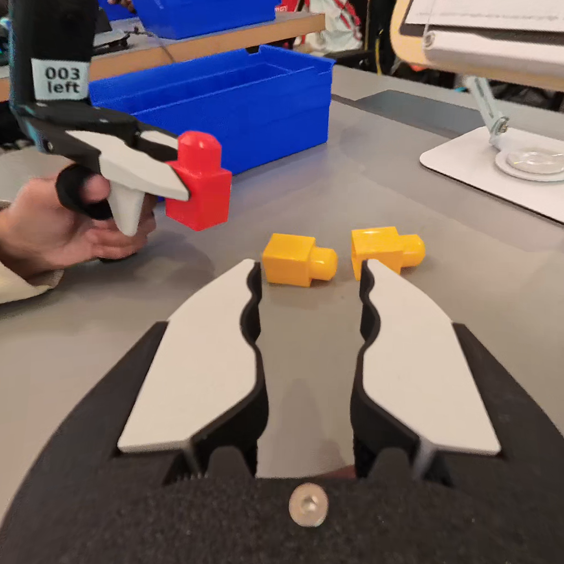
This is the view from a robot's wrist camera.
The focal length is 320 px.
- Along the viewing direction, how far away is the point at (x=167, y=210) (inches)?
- 9.4in
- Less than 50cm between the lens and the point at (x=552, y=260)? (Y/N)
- Y
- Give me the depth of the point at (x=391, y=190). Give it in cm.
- 36.2cm
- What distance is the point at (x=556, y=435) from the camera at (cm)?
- 5.8cm
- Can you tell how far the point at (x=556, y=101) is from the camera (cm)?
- 198.6cm
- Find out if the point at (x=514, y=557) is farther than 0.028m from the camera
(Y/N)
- Y
